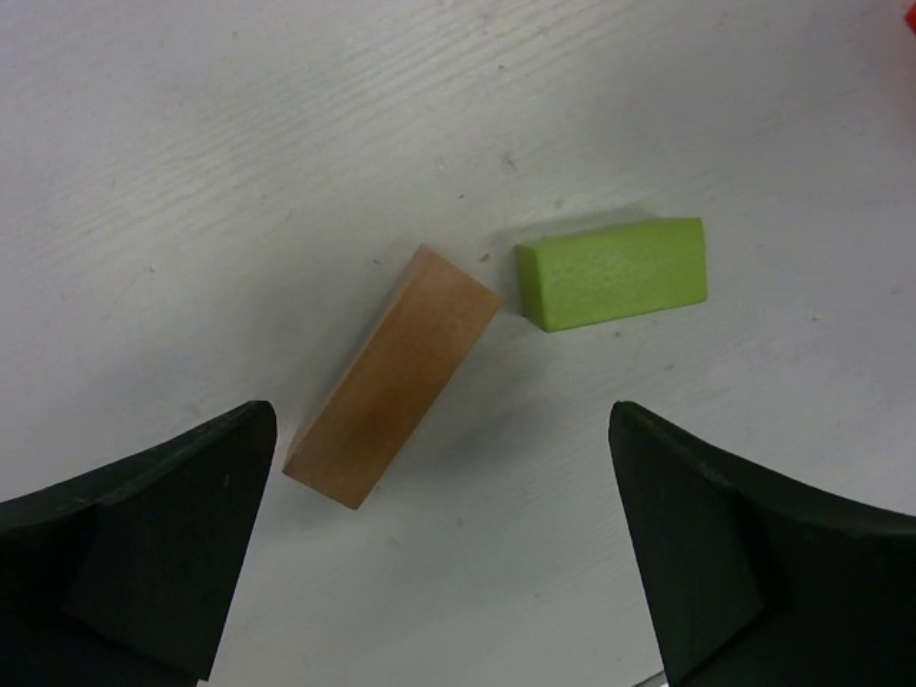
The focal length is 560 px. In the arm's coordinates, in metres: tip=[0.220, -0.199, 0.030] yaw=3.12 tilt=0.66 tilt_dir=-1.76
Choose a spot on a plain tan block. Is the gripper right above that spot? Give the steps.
Plain tan block: pixel (392, 377)
Spot straight below the gripper: (426, 403)
Error right in the picture ≈ -0.011 m
Error up in the picture ≈ 0.015 m
Picture right, in the arm's axes = (cos(yaw), sin(yaw)) = (cos(3.12), sin(3.12)) = (-1.000, 0.022)
Picture up, in the arm's axes = (-sin(yaw), cos(yaw)) = (-0.022, -1.000)
Move = error right · picture right + error up · picture up = -0.011 · (-1.000, 0.022) + 0.015 · (-0.022, -1.000) = (0.011, -0.015) m
Target = tip + move = (0.220, -0.199) + (0.011, -0.015) = (0.231, -0.214) m
Length of the move = √(0.011² + (-0.015)²) = 0.019 m
Lined up (within 0.02 m)? 0.019 < 0.02, so yes
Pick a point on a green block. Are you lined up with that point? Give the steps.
Green block: pixel (613, 272)
Spot straight below the gripper: (426, 403)
Error right in the picture ≈ 0.050 m
Error up in the picture ≈ 0.044 m
Picture right, in the arm's axes = (cos(yaw), sin(yaw)) = (cos(3.12), sin(3.12)) = (-1.000, 0.022)
Picture up, in the arm's axes = (-sin(yaw), cos(yaw)) = (-0.022, -1.000)
Move = error right · picture right + error up · picture up = 0.050 · (-1.000, 0.022) + 0.044 · (-0.022, -1.000) = (-0.051, -0.043) m
Target = tip + move = (0.220, -0.199) + (-0.051, -0.043) = (0.169, -0.242) m
Length of the move = √((-0.051)² + (-0.043)²) = 0.067 m
Lined up (within 0.02 m)? 0.067 ≥ 0.02, so no
